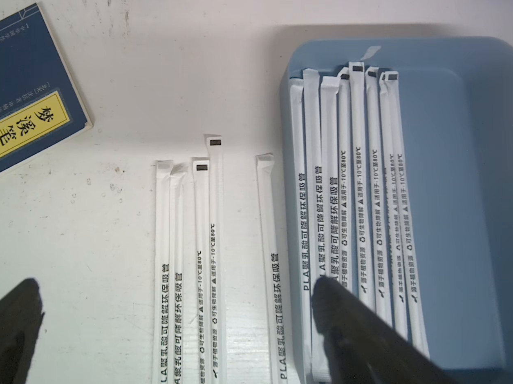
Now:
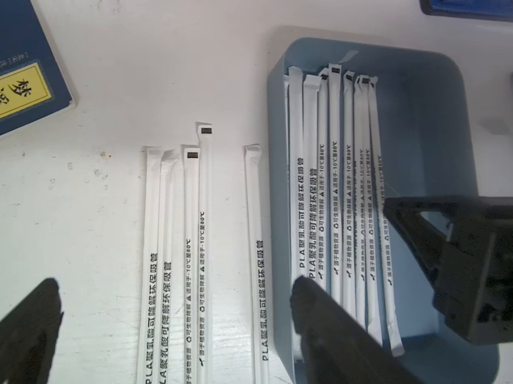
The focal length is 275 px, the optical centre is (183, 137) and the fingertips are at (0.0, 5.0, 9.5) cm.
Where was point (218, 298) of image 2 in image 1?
[232, 311]
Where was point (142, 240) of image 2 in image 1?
[154, 251]
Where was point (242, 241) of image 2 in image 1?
[256, 253]
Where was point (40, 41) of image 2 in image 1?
[60, 71]
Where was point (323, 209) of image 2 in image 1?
[347, 221]
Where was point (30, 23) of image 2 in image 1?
[50, 55]
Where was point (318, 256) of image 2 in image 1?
[341, 272]
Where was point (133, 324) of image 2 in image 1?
[148, 331]
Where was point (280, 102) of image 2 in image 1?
[288, 109]
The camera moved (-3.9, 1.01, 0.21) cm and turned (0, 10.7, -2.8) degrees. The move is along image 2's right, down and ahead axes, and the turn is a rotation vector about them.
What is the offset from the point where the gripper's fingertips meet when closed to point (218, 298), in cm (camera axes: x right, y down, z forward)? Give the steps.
Match in image 1: (232, 311)
Lens distortion: small
Corrected for the turn = (232, 311) rotated by (0, -10.7, 2.8) degrees = (172, 310)
Parallax in x = 172 − 218 = -46 px
Pixels from centre = 172 − 183 = -11 px
Depth = (focal length × move right − pixels from centre × move ahead) ÷ parallax = (275 × (-3.9) − (-11) × 0.21) ÷ (-46) = (-1072.5 − (-2.31)) ÷ (-46) = -1070.19 ÷ (-46) = 23.3 cm
Right of the camera ≈ 2.9 cm
Down from the camera ≈ 12.9 cm
Offset = (right, down, depth) − fingertips = (2.9, 12.9, 23.3) − (0.0, 5.0, 9.5) = (2.9, 7.9, 13.8) cm
Between the fingers? no
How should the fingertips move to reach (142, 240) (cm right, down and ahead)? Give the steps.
Match in image 1: (154, 251)
Lens distortion: small
Corrected for the turn = (154, 251) rotated by (0, -10.7, 2.8) degrees = (95, 253)
Parallax in x = 95 − 142 = -47 px
Pixels from centre = 95 − 183 = -88 px
Depth = (focal length × move right − pixels from centre × move ahead) ÷ parallax = (275 × (-3.9) − (-88) × 0.21) ÷ (-47) = (-1072.5 − (-18.48)) ÷ (-47) = -1054.02 ÷ (-47) = 22.4 cm
Right of the camera ≈ -3.3 cm
Down from the camera ≈ 7.9 cm
Offset = (right, down, depth) − fingertips = (-3.3, 7.9, 22.4) − (0.0, 5.0, 9.5) = (-3.3, 2.9, 12.9) cm
Between the fingers? no
